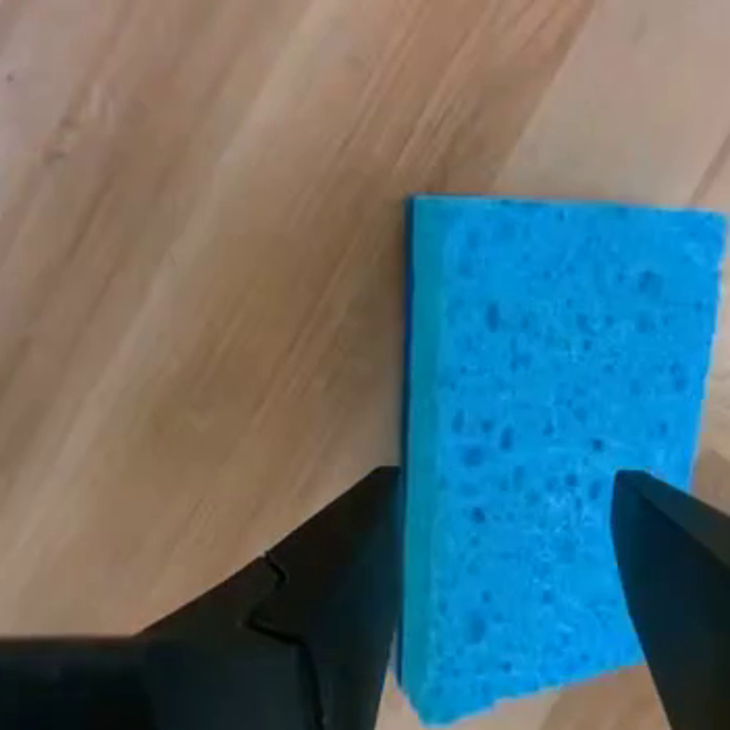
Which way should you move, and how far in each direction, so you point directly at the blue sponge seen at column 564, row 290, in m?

0.009 to the right / 0.030 up

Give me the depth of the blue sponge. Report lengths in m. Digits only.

0.116

